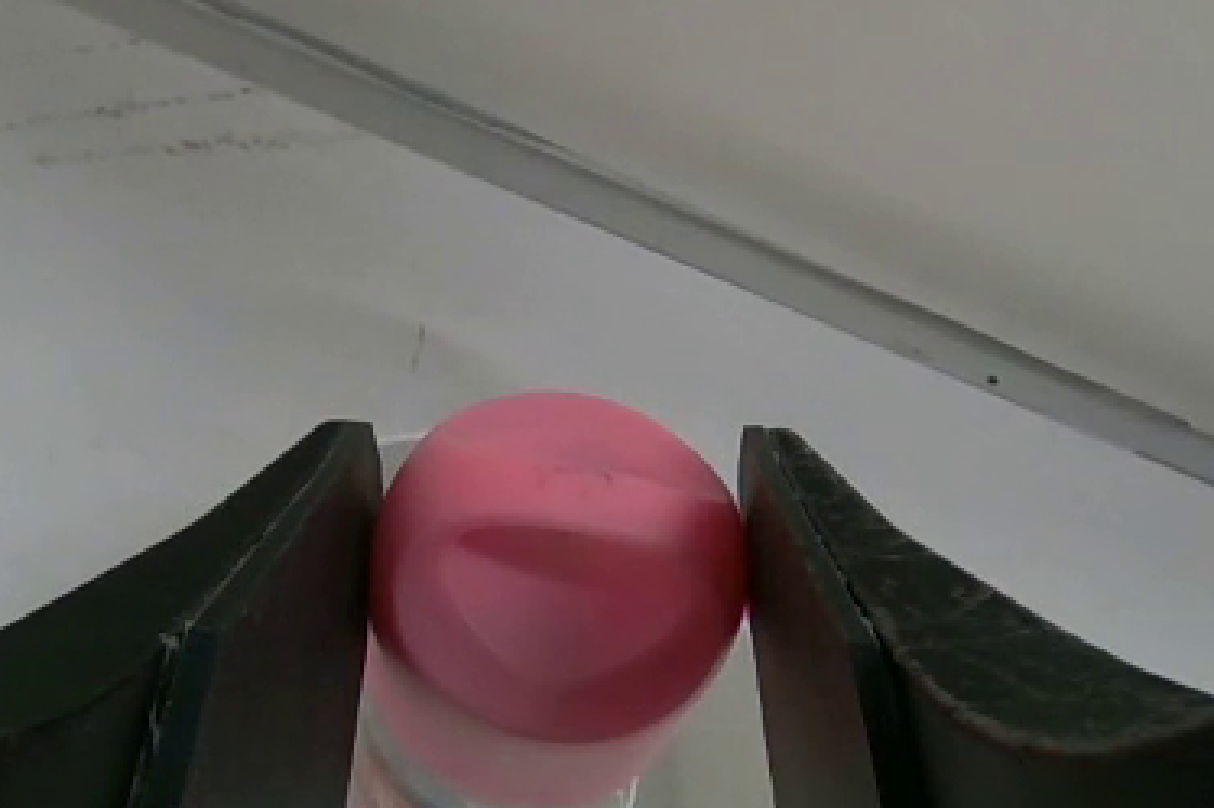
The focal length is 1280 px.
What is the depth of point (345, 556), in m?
0.126
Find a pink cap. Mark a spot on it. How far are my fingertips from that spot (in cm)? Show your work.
Where the fingertips would meet: at (559, 452), depth ≈ 14.9 cm
Pink cap: at (559, 546), depth ≈ 13.2 cm
Forward = object depth - fingertip depth = 13.2 - 14.9 = -1.7 cm
Right of the fingertips ≈ 0.1 cm
Down from the fingertips ≈ 0.8 cm
Straight-line distance = sqrt(forward^2 + right^2 + down^2) = sqrt((-1.7)^2 + 0.1^2 + 0.8^2) = 1.9 cm
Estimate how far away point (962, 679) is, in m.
0.074
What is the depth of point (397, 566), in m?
0.134
